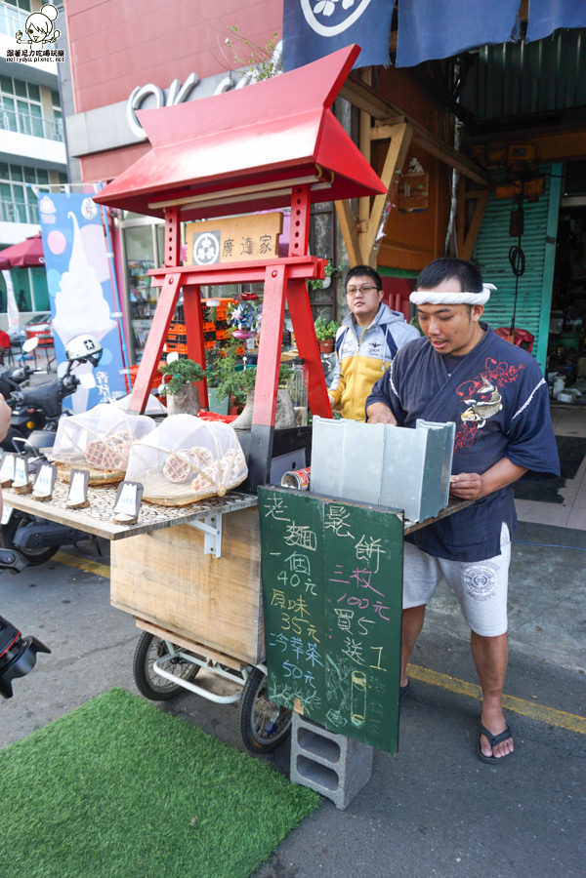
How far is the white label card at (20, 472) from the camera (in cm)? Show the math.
Edge pixels: (21, 456), (17, 489)
Real size ≈ 12.2 cm
Size in pixels = sqrt((21 - 17)^2 + (489 - 456)^2) = 33 px
Focal length ≈ 560 px
Distance from the camera = focal length * real size / size in pixels = 560 * 12.2 / 33 = 207.0 cm
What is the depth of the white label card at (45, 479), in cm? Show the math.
Edge pixels: (49, 463), (40, 499)
Real size ≈ 13.4 cm
Size in pixels = sqrt((49 - 40)^2 + (499 - 463)^2) = 37 px
Distance from the camera = focal length * real size / size in pixels = 560 * 13.4 / 37 = 202.8 cm
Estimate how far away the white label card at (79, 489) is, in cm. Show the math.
Edge pixels: (82, 470), (76, 509)
Real size ≈ 13.4 cm
Size in pixels = sqrt((82 - 76)^2 + (509 - 470)^2) = 39 px
Distance from the camera = focal length * real size / size in pixels = 560 * 13.4 / 39 = 192.4 cm
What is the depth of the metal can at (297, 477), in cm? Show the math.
Edge pixels: (281, 478), (310, 478)
Real size ≈ 11.1 cm
Size in pixels = 310 - 281 = 29 px
Distance from the camera = focal length * real size / size in pixels = 560 * 11.1 / 29 = 214.3 cm
